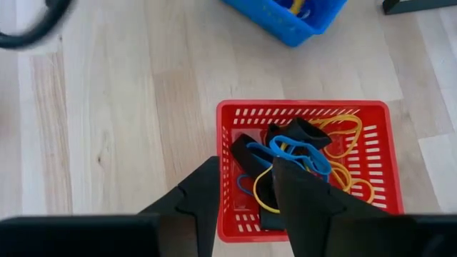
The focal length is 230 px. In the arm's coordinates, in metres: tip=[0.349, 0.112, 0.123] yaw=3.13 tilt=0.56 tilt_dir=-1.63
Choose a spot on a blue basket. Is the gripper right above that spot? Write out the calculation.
Blue basket: at (293, 28)
Where the gripper would land: (234, 170)
Error right in the picture ≈ 0.059 m
Error up in the picture ≈ 0.141 m
Picture right, in the arm's axes = (cos(yaw), sin(yaw)) = (cos(3.13), sin(3.13)) = (-1.000, 0.012)
Picture up, in the arm's axes = (-sin(yaw), cos(yaw)) = (-0.012, -1.000)
Move = error right × picture right + error up × picture up = 0.059 × (-1.000, 0.012) + 0.141 × (-0.012, -1.000) = (-0.061, -0.140) m
New position = tip + move = (0.349, 0.112) + (-0.061, -0.140) = (0.288, -0.028) m
Distance to move = √((-0.061)² + (-0.140)²) = 0.153 m
Lined up (within 0.02 m)? 0.153 ≥ 0.02, so no
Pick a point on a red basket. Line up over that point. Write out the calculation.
Red basket: at (245, 115)
Where the gripper would land: (234, 170)
Error right in the picture ≈ 0.009 m
Error up in the picture ≈ 0.051 m
Picture right, in the arm's axes = (cos(yaw), sin(yaw)) = (cos(3.13), sin(3.13)) = (-1.000, 0.012)
Picture up, in the arm's axes = (-sin(yaw), cos(yaw)) = (-0.012, -1.000)
Move = error right × picture right + error up × picture up = 0.009 × (-1.000, 0.012) + 0.051 × (-0.012, -1.000) = (-0.010, -0.051) m
New position = tip + move = (0.349, 0.112) + (-0.010, -0.051) = (0.339, 0.061) m
Distance to move = √((-0.010)² + (-0.051)²) = 0.052 m
Lined up to begin with (within 0.02 m)? 0.052 ≥ 0.02, so no
